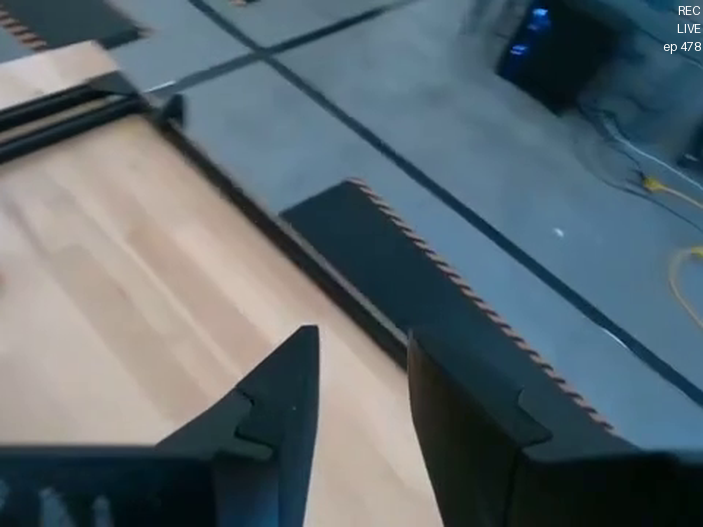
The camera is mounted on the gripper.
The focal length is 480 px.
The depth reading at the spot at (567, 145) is 2.54 m.
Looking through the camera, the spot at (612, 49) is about 2.42 m away.
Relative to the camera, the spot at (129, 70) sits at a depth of 2.01 m.
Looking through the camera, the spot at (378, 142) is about 2.17 m away.
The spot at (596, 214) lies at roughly 2.28 m from the camera.
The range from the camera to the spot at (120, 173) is 0.64 m.
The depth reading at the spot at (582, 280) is 2.02 m.
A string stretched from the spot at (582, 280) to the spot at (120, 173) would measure 1.89 m.
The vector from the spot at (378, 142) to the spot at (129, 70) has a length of 1.14 m.
